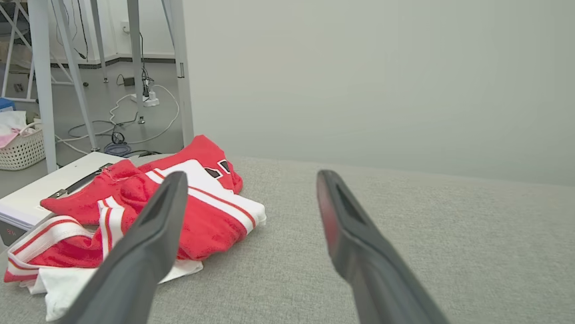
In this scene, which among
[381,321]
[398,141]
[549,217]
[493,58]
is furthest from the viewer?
[398,141]

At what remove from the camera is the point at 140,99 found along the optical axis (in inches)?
63.79

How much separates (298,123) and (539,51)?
0.445 metres

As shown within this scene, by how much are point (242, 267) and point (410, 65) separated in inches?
20.91

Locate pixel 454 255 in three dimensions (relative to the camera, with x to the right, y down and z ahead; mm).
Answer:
(154, 87, 327)

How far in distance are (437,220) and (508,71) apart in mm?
422

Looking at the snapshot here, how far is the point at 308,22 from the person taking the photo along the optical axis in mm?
634

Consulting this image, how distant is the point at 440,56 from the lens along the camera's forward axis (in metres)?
0.640

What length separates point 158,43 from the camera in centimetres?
277.1

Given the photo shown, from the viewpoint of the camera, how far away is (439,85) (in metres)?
0.667

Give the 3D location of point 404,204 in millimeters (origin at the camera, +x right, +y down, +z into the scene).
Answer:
(135, 49, 403)

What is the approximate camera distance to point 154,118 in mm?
1732

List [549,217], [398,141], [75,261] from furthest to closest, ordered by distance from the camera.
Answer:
[398,141] → [549,217] → [75,261]

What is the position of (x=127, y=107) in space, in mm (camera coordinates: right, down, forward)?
(-970, -333, 1850)

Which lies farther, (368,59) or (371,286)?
(368,59)

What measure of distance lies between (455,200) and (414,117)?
312 millimetres

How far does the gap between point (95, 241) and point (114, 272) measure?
240 millimetres

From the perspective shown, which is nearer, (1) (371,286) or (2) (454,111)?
(1) (371,286)

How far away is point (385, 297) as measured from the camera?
0.068 meters

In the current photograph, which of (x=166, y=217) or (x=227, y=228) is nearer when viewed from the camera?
(x=166, y=217)

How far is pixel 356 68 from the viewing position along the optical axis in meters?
0.666

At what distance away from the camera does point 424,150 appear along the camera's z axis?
73.0 cm
